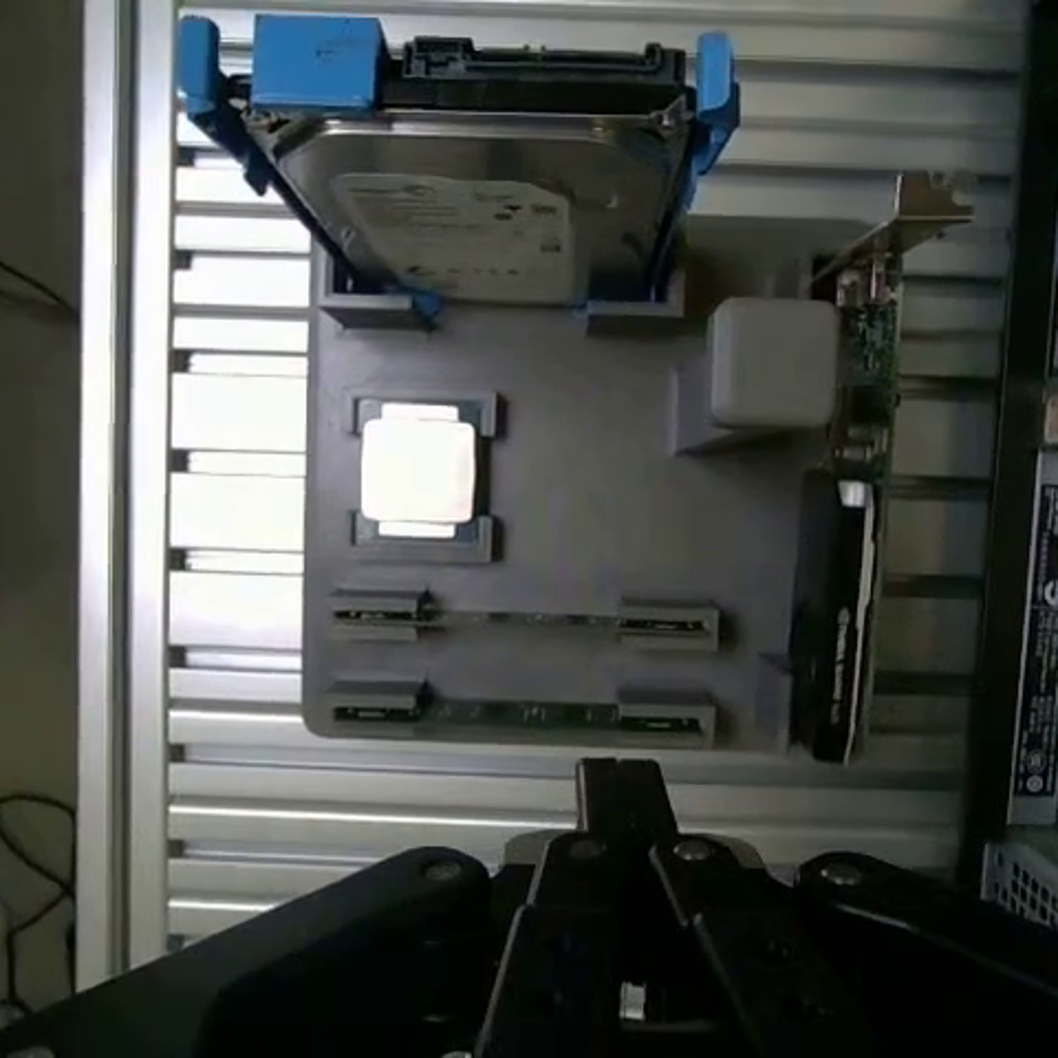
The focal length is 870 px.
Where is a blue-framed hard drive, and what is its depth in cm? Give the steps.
Pixel: (488, 190)
Endpoints: (232, 155), (699, 176)
Apparent size = √((699 − 232)² + (176 − 155)²) = 467 px
Physical size ≈ 11.1 cm
Depth = focal length × physical size ÷ apparent size = 870 × 11.1 ÷ 467 = 20.7 cm
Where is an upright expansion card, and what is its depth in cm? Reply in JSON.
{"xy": [847, 508], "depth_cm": 26.2}
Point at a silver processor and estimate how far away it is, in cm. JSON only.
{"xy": [422, 470], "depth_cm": 32.3}
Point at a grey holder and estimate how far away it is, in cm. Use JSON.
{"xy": [554, 477], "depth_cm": 33.6}
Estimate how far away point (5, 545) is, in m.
1.226
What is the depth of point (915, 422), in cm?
34.1
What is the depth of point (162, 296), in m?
0.345
